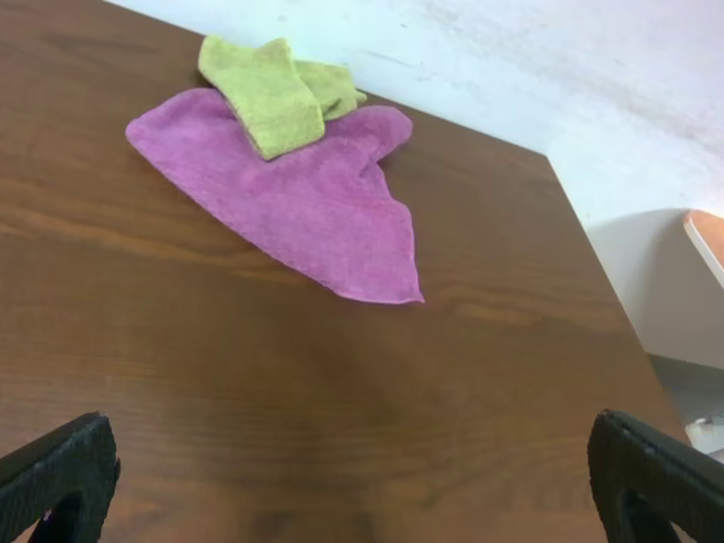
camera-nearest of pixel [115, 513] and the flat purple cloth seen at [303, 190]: pixel [115, 513]
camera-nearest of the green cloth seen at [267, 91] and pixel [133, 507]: pixel [133, 507]
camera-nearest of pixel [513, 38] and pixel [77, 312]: pixel [77, 312]
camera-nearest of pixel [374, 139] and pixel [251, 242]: pixel [251, 242]
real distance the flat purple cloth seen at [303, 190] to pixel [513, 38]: 372 millimeters
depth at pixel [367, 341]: 420 millimeters
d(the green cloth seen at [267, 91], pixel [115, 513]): 388 millimeters
